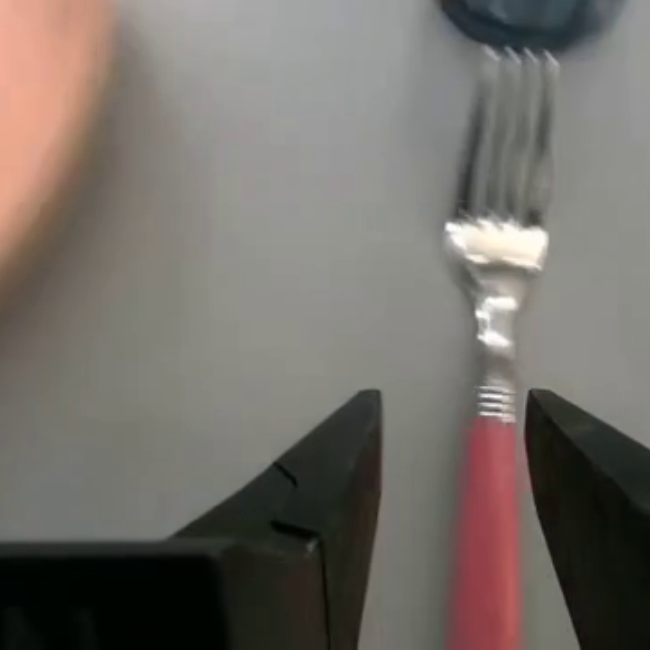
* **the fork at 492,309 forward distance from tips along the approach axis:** 0.055 m
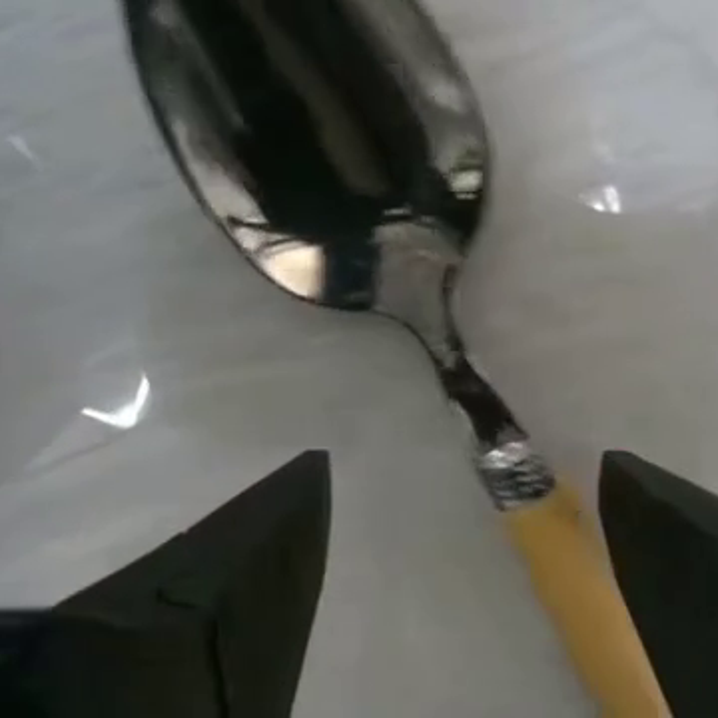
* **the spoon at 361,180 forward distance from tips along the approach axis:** 0.009 m
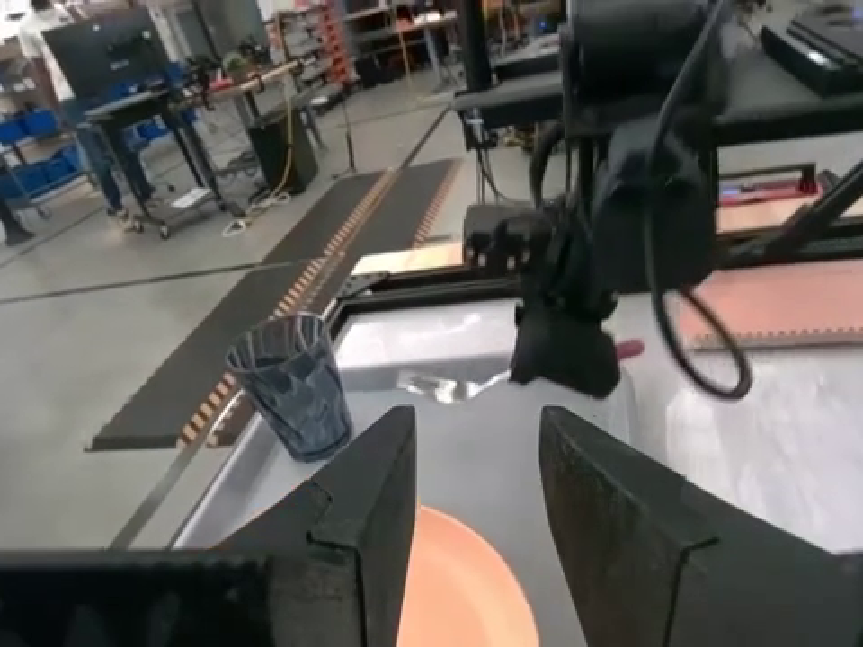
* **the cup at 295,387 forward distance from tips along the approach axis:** 0.337 m
